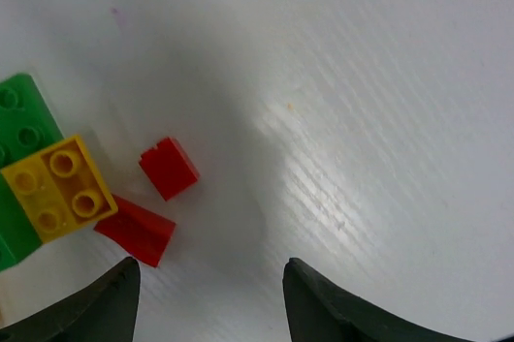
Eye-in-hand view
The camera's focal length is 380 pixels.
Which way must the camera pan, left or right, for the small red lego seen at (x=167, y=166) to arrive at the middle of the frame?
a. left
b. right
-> a. left
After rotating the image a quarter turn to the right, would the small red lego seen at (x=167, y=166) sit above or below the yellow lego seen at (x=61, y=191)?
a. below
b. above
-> a. below
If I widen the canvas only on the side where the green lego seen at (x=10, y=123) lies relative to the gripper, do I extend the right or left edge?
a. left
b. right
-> a. left
